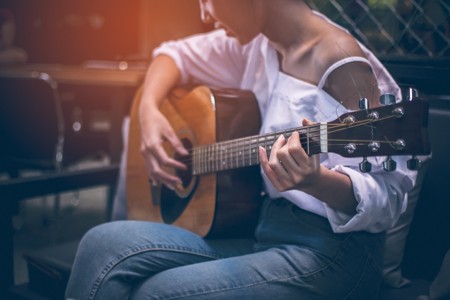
Which of these two is further from the camera: the white shirt, the guitar neck at [331, 138]?
The white shirt.
I want to know how far the fretboard at [248, 150] is from the guitar neck at [331, 138]. Answer in metres.
About 0.28 m.
depth of the acoustic guitar
Answer in metres.
About 1.55 m.
